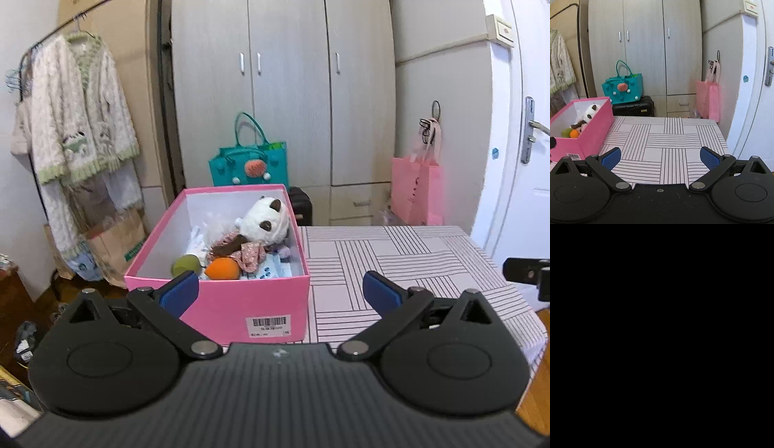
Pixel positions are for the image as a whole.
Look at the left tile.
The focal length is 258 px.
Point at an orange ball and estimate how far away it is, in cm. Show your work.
Pixel: (223, 269)
Endpoints: (205, 269), (240, 268)
Span in pixels = √((240 − 205)² + (269 − 268)²) = 35 px
Real span ≈ 5.4 cm
Depth = focal length × real span ÷ span in pixels = 258 × 5.4 ÷ 35 = 39.8 cm
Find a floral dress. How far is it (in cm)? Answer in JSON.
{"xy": [248, 254], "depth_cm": 38.4}
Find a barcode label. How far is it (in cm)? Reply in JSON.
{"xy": [269, 324], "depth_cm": 27.7}
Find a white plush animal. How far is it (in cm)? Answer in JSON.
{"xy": [265, 220], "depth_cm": 39.1}
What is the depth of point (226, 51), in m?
0.955
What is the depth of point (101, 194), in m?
1.226
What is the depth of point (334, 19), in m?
0.921
